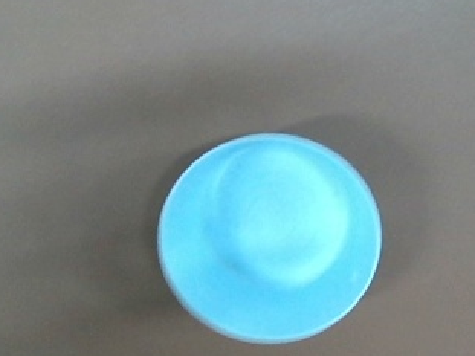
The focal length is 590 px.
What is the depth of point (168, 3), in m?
0.322
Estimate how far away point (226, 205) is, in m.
0.361
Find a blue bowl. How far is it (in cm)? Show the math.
Location: (268, 226)
Edge pixels: (159, 238), (381, 238)
Size in pixels = 381 − 159 = 222 px
Physical size ≈ 12.8 cm
Distance = focal length × physical size ÷ size in pixels = 590 × 12.8 ÷ 222 = 34.0 cm
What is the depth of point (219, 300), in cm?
36.1
